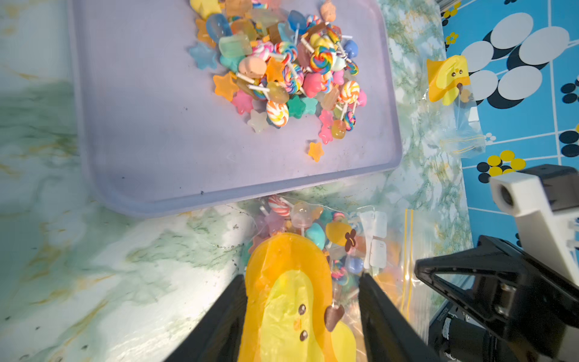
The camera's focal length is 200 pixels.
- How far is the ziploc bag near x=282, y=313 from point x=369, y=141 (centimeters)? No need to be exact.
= 24
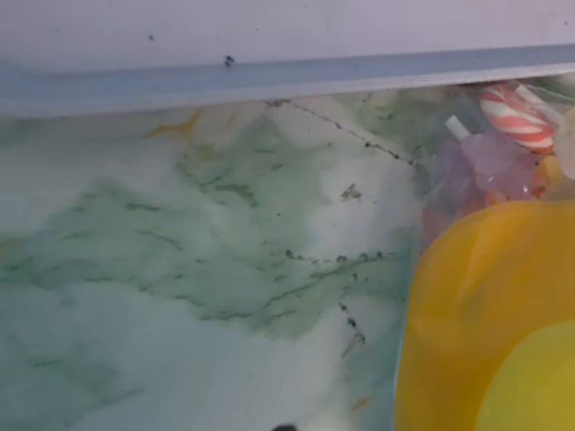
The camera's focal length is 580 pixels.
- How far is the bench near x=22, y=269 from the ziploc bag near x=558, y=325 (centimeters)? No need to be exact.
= 11
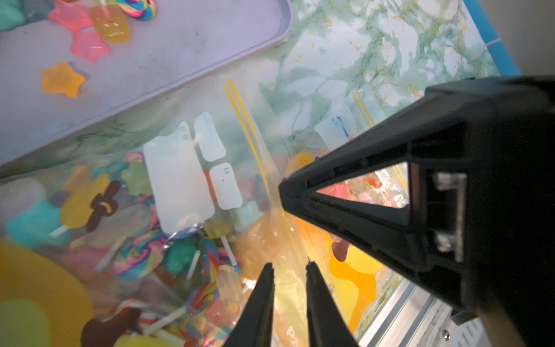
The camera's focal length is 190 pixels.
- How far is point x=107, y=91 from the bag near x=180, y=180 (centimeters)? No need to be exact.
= 9
